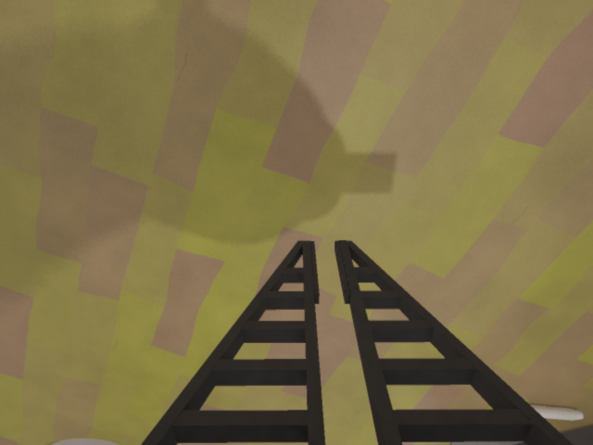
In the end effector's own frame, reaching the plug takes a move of 163 mm to the right, 148 mm down and 31 mm forward.
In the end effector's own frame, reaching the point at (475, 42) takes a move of 57 mm to the right, 68 mm up and 35 mm forward.
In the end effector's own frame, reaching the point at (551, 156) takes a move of 101 mm to the right, 24 mm up and 36 mm forward.
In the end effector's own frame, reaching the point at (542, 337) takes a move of 135 mm to the right, 86 mm down and 37 mm forward.
